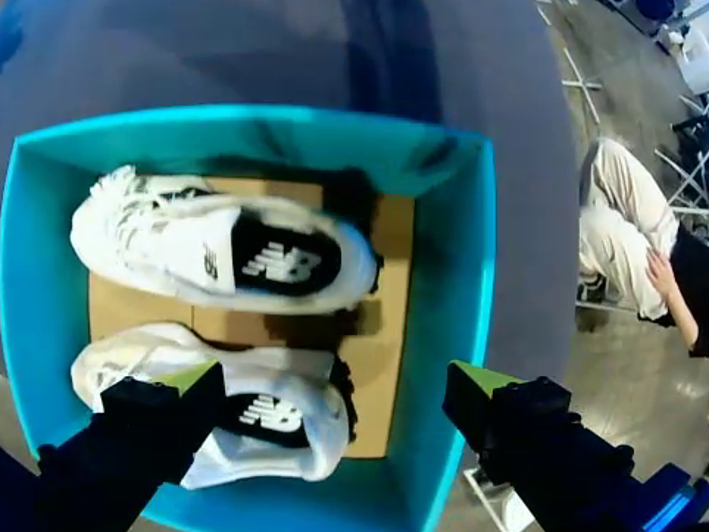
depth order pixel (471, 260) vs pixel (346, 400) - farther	pixel (346, 400)
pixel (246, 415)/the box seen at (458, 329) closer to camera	the box seen at (458, 329)
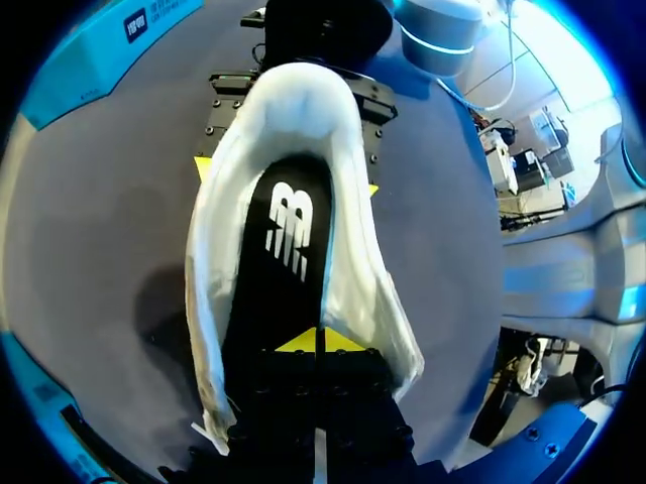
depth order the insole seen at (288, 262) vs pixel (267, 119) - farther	the insole seen at (288, 262)
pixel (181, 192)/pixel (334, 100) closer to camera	pixel (334, 100)
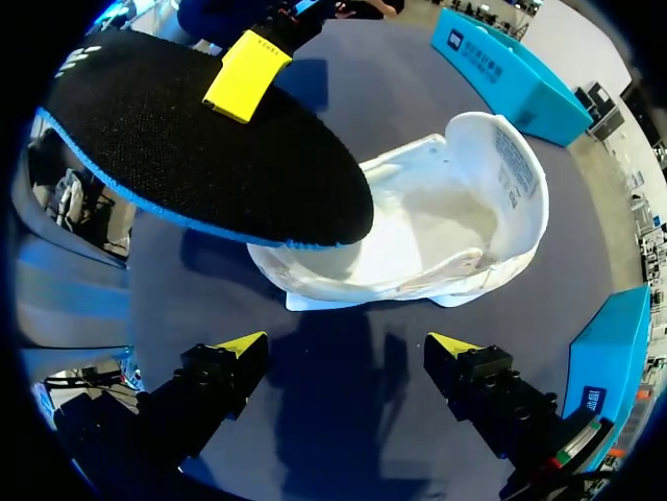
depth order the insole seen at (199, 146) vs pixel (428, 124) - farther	pixel (428, 124)
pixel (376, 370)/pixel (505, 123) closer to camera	pixel (505, 123)
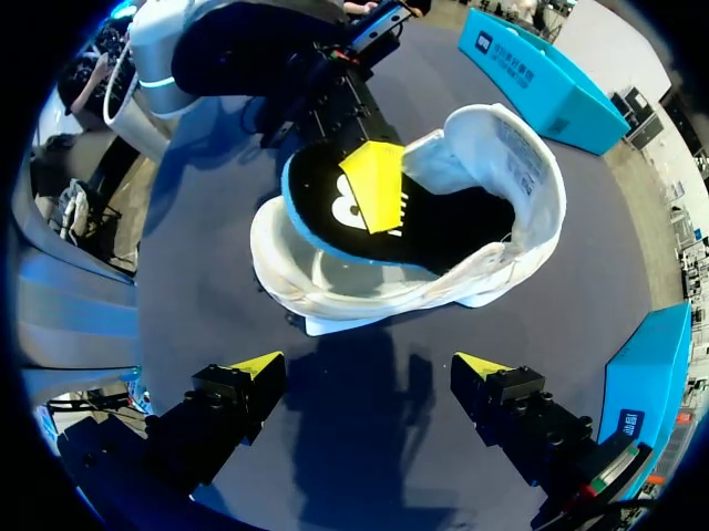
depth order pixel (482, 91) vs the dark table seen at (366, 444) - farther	pixel (482, 91)
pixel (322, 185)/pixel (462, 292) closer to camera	pixel (322, 185)
